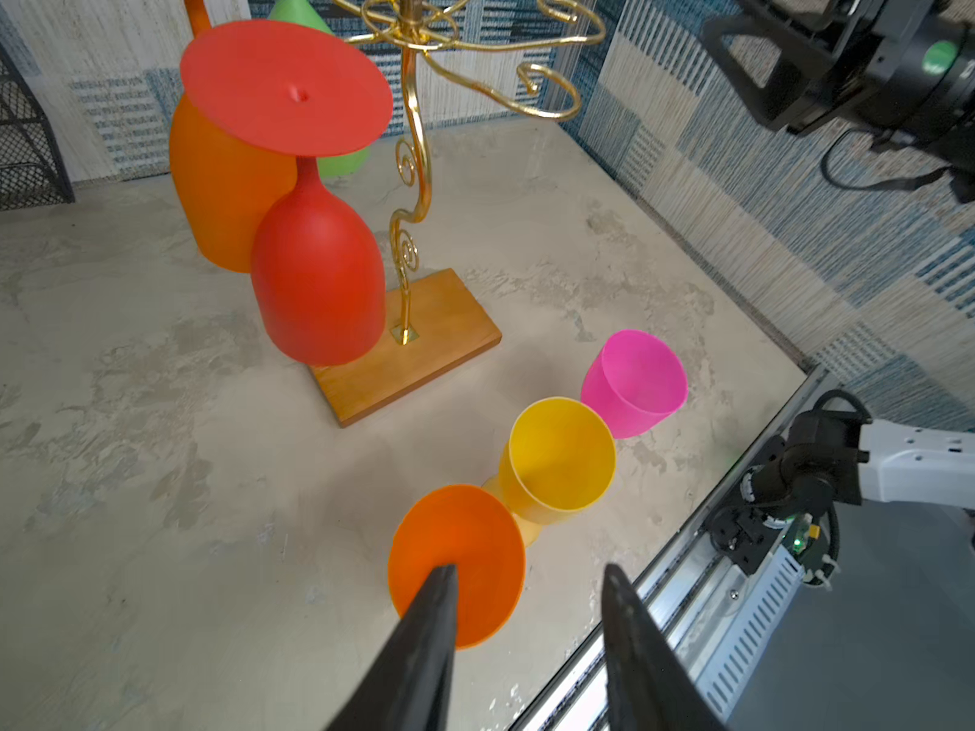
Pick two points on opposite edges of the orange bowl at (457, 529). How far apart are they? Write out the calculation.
Real size ≈ 8.4 cm
Opposite edges: (398, 528), (519, 596)
Size in pixels = √((519 − 398)² + (596 − 528)²) = 139 px
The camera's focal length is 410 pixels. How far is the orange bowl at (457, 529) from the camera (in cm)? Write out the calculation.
Distance = focal length × real size / size in pixels = 410 × 8.4 / 139 = 24.8 cm
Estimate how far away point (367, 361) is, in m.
0.456
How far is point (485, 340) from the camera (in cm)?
51.5
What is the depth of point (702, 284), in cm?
73.2
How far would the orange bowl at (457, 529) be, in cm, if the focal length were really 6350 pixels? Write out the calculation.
Distance = focal length × real size / size in pixels = 6350 × 8.4 / 139 = 383.7 cm
